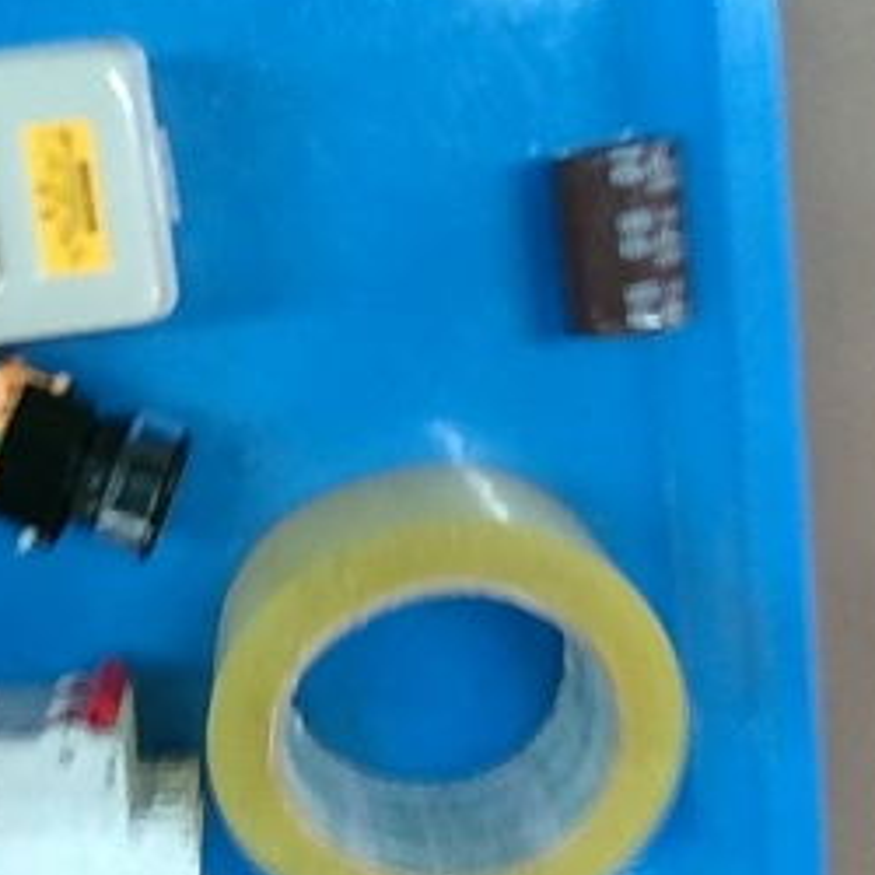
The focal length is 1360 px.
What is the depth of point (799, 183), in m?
0.329
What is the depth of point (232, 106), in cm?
32.0
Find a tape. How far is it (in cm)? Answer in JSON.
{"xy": [477, 855], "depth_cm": 34.5}
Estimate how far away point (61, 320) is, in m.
0.286
